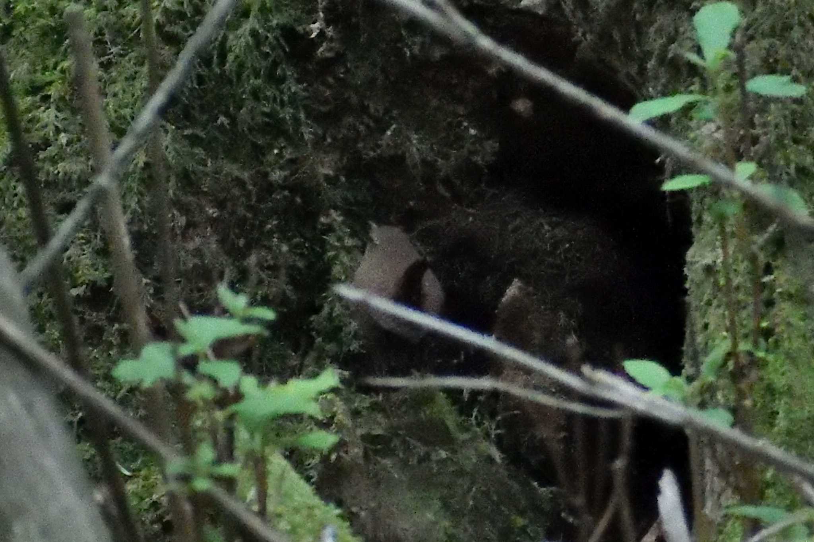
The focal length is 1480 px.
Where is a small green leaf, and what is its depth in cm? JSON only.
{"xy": [284, 399], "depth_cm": 72.3}
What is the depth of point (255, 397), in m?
0.723
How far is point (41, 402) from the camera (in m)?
0.618
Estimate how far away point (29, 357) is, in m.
0.608
